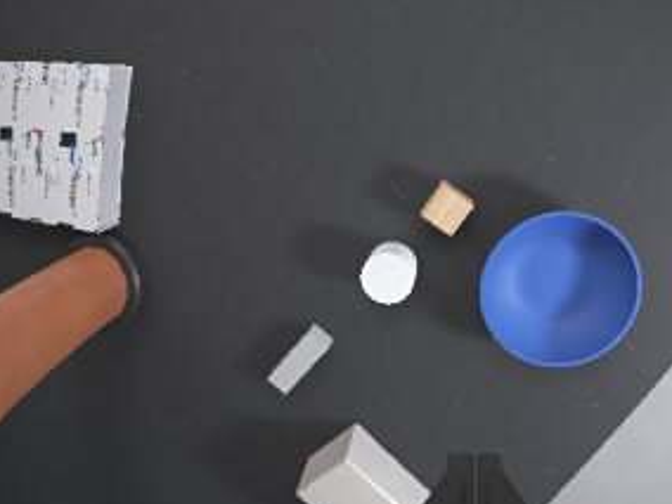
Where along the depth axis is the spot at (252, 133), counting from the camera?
Approx. 44.1 cm.
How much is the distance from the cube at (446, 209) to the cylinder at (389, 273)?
Approx. 6.1 cm.
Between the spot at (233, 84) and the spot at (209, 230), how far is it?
Approx. 11.8 cm.
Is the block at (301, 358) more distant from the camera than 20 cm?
Yes.
